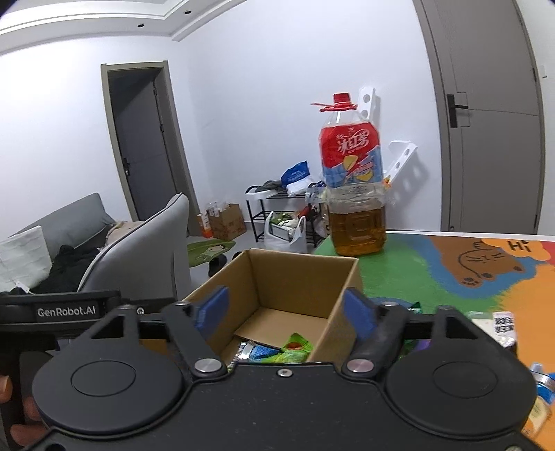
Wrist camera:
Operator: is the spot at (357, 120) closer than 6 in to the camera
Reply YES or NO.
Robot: NO
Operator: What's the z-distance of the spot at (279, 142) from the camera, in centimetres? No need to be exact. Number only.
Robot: 211
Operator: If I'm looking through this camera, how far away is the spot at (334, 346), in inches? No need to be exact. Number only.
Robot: 8
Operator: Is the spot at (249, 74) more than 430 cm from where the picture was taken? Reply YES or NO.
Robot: NO
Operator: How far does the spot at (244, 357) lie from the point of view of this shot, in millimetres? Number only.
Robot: 244
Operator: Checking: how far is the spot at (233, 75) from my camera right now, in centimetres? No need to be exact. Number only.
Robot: 203
